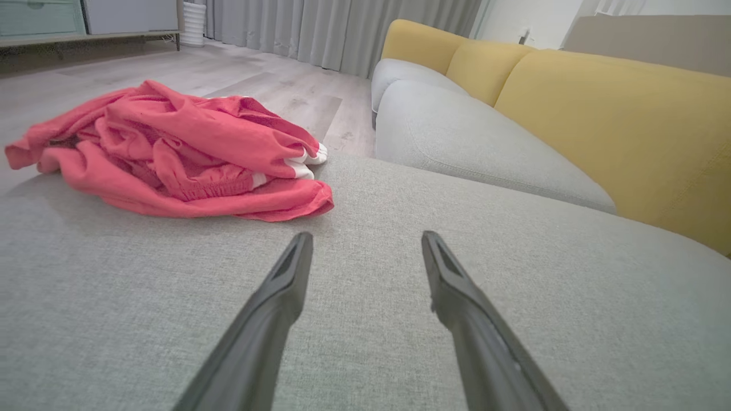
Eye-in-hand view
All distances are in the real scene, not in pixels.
Point x=190, y=47 and point x=77, y=88 are one hundred sixty-nine centimetres apart.
Comparing point x=77, y=88 with point x=190, y=72, the nearer to the camera is point x=77, y=88.
Along the camera's viewing axis, point x=190, y=47 is two hundred fifty-nine centimetres out.
